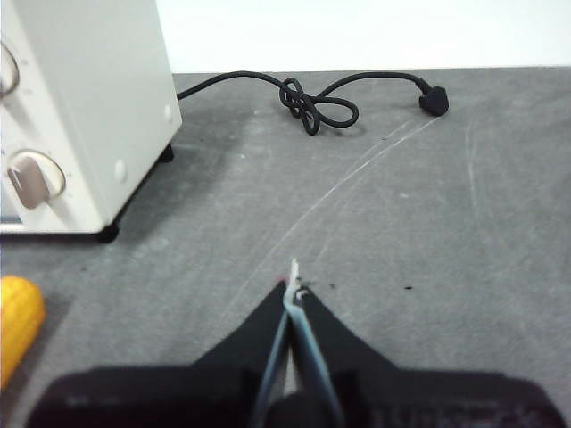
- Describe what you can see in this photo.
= A grey, scratched tabletop stretches back to a white wall, with a white appliance with knobs at the left and a black power cord lying behind it. A rounded yellow object is partly in view at the left edge. The dark gripper with its pale, narrow fingers shows at the bottom.
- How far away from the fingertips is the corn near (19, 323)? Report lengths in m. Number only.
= 0.200
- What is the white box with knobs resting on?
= It is resting on a grey tabletop.
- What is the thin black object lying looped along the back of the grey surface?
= It is a power cord with a plug on its end.
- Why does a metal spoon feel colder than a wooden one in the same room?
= Metal conducts heat away from your hand faster than wood does.
